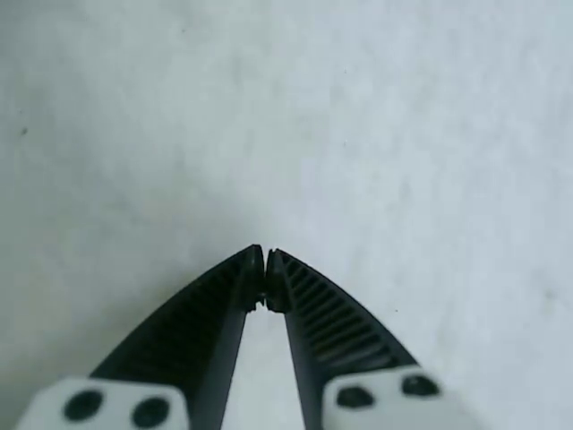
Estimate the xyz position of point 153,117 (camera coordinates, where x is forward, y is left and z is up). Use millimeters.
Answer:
(136, 47, 33)

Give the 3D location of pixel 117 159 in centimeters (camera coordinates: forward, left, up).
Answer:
(13.3, 5.8, 1.8)

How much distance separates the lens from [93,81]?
0.433 feet

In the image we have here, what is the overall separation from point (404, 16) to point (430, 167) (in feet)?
0.193

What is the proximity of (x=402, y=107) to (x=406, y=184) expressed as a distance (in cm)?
3.0

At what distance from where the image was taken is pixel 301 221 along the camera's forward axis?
0.146m

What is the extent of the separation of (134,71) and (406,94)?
9.9cm

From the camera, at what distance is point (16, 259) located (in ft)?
0.415

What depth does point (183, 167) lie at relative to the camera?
0.451ft

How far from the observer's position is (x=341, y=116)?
0.151 metres

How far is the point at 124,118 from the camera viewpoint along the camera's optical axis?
0.439ft

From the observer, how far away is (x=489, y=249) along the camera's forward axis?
16.5 centimetres

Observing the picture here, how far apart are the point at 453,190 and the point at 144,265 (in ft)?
0.390

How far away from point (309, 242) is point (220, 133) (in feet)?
0.163

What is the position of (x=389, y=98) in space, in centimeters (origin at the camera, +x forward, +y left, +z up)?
(15.5, -3.6, 4.5)

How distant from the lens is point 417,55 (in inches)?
6.17

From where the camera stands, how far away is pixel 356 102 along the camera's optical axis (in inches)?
5.99

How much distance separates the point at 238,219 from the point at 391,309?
0.068m
